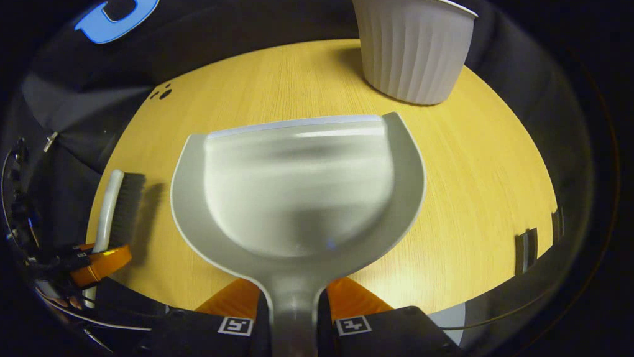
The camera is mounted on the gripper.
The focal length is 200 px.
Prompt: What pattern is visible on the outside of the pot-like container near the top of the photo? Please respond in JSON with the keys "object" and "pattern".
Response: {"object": "pot-like container", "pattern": "wavy vertical ridges"}

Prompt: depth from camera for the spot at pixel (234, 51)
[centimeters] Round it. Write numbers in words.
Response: Forty-one centimetres

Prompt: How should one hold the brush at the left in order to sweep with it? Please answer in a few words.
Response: By its handle, bristles facing down

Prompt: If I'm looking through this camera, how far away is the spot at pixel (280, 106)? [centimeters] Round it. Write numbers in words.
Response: Thirty centimetres

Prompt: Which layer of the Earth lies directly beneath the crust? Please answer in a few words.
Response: The mantle

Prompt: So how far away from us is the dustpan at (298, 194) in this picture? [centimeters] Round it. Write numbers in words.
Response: Sixteen centimetres

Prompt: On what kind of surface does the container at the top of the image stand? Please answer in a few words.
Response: A light yellow wood-grain tabletop

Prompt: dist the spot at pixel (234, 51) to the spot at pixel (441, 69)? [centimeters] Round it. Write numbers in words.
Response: Fifty-one centimetres

